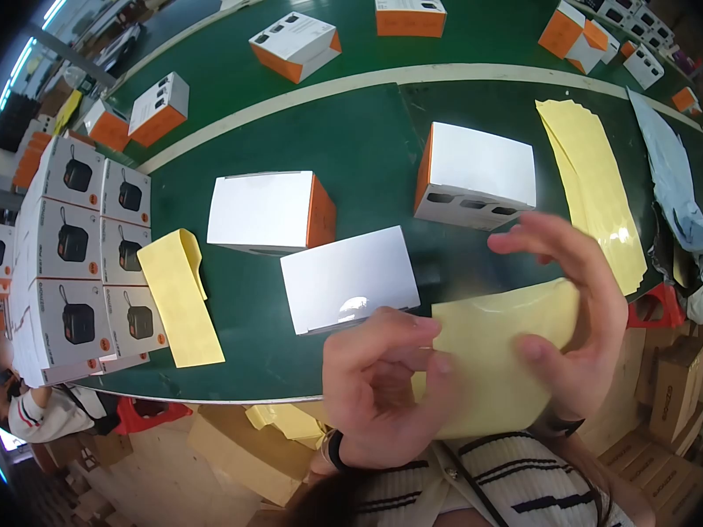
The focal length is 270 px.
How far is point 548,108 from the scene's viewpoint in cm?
28.9

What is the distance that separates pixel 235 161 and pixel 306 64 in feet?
0.603

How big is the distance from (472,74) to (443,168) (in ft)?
0.900

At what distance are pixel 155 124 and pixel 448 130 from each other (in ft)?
1.560

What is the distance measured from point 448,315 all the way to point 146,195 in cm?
48.3

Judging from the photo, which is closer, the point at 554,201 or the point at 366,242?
the point at 366,242

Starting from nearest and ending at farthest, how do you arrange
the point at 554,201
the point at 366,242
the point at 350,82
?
the point at 366,242
the point at 554,201
the point at 350,82

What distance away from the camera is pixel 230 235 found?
0.700 ft

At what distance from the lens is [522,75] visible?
30.3 cm

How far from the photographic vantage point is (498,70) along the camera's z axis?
310 millimetres

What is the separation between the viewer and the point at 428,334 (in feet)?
0.324

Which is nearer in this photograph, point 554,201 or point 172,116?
point 554,201

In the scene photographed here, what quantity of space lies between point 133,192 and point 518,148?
20.77 inches

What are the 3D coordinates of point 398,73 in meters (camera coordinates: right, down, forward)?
(0.067, -0.282, 0.325)

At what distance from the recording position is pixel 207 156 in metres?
0.350

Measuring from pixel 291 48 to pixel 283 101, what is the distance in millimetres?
85

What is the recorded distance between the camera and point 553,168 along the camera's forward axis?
293 mm

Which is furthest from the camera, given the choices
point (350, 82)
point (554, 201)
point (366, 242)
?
point (350, 82)

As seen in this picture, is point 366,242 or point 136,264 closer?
point 366,242

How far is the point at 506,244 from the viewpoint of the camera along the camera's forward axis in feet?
0.452

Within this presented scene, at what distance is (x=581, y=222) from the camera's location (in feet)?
0.918

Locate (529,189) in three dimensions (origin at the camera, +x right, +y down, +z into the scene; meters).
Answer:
(0.151, -0.064, 0.187)

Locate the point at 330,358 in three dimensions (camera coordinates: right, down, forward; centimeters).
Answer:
(-0.8, 3.6, 9.9)
